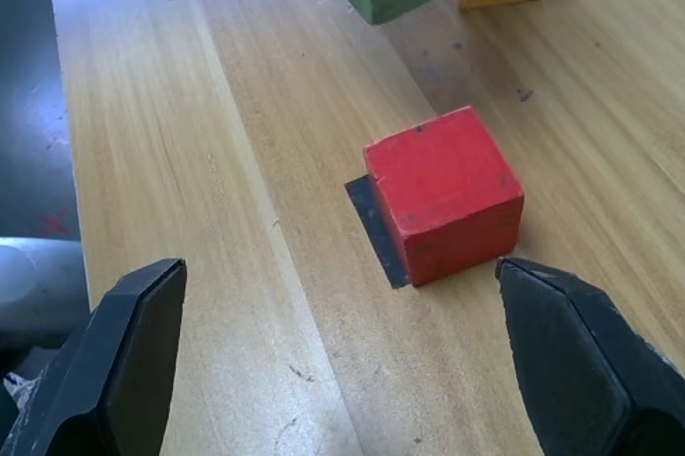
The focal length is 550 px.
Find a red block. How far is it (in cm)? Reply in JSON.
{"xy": [448, 191], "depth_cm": 17.9}
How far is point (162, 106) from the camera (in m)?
0.296
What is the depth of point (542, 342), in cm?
10.5
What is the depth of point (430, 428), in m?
0.184
